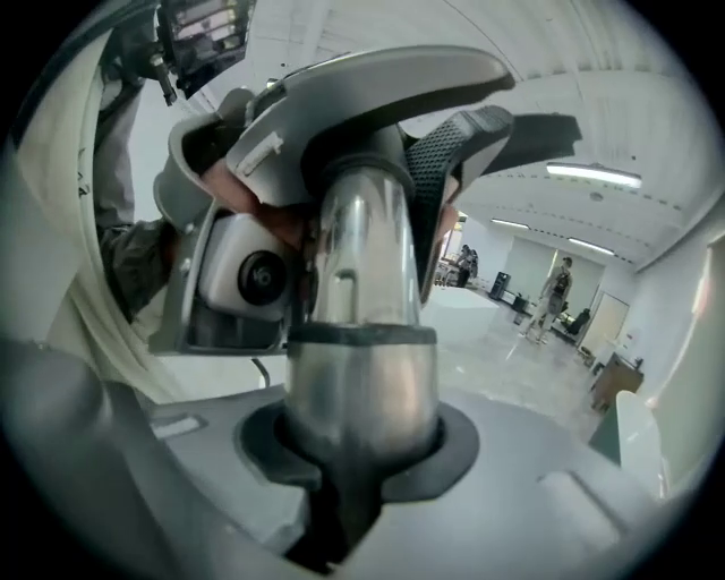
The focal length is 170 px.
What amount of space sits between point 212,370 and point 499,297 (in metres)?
7.824

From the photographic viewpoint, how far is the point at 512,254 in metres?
5.147

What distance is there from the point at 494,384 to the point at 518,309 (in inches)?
203.57

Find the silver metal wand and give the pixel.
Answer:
[363,341]

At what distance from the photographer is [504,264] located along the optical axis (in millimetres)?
5418

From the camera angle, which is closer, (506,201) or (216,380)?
(216,380)

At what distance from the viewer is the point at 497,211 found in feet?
14.393

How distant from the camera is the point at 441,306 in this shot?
1.703 metres

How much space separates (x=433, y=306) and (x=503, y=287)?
580.2cm

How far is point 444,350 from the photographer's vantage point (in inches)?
75.82

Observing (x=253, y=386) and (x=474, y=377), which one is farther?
(x=474, y=377)

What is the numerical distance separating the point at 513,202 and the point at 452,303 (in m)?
3.994

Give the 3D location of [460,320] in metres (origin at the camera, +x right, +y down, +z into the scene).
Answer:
(1.195, 0.364, 1.922)

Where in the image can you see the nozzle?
[385, 80]

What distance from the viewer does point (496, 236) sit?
5621 millimetres

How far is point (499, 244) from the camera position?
5.559 metres

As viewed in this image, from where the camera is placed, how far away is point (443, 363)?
1.696 m

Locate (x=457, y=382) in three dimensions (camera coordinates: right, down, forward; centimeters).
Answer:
(92.0, 90.2, 143.7)

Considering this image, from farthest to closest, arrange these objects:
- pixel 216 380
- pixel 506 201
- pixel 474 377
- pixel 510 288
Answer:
pixel 510 288, pixel 506 201, pixel 474 377, pixel 216 380
